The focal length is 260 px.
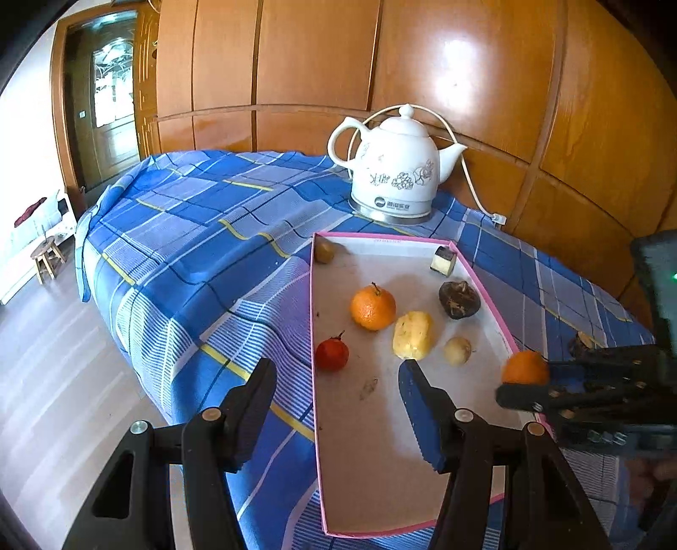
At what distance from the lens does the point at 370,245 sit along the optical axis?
320 mm

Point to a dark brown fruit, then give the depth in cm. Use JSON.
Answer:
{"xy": [458, 299], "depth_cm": 25.2}

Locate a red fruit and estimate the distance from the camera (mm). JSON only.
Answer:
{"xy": [331, 354], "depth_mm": 195}

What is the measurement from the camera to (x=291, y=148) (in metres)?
0.657

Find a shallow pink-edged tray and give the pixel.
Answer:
[314, 322]

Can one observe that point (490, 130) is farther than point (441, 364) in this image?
Yes

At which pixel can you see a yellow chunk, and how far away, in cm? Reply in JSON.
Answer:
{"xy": [413, 335], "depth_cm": 21.0}

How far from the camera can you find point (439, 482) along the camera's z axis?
14.0cm

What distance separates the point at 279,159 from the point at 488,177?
536mm

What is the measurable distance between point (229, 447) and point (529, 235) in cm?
63.6

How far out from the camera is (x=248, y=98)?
0.600 metres

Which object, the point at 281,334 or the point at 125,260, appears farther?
the point at 125,260

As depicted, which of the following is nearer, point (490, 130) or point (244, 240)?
point (244, 240)

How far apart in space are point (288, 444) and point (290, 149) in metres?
0.733

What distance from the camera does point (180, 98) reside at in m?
0.708

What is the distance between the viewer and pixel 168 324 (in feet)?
0.681

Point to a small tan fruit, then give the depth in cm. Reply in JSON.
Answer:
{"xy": [457, 350], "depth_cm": 20.4}

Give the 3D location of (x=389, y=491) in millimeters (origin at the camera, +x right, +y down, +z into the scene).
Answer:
(36, 133, 137)

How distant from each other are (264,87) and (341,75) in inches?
10.11

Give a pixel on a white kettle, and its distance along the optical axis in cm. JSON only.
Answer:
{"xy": [398, 169], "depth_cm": 35.2}

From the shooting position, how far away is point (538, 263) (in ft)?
1.287

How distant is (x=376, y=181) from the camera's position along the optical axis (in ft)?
1.230

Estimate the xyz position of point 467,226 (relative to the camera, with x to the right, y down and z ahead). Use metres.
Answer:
(0.252, -0.133, 0.444)
